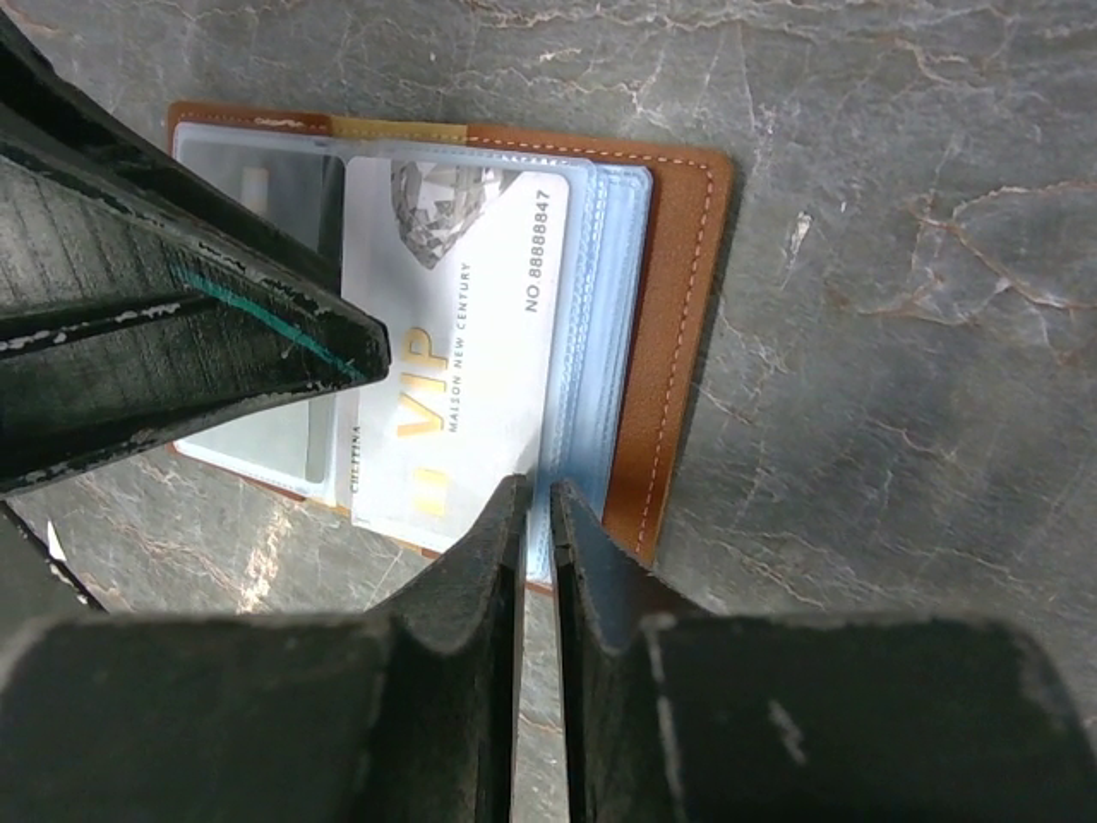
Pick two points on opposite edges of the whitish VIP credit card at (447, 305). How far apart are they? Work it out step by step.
Physical span ≈ 9.1 cm
Edge pixels: (428, 547), (459, 164)
Span in the image = √((459 − 428)² + (547 − 164)²) = 384 px
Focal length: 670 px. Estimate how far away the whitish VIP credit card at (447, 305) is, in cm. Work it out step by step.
Depth = focal length × physical span ÷ span in the image = 670 × 9.1 ÷ 384 = 15.9 cm
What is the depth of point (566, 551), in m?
0.102
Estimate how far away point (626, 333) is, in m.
0.139
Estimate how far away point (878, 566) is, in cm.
13.2
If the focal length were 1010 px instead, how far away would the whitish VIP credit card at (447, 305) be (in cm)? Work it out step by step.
Depth = focal length × physical span ÷ span in the image = 1010 × 9.1 ÷ 384 = 23.9 cm
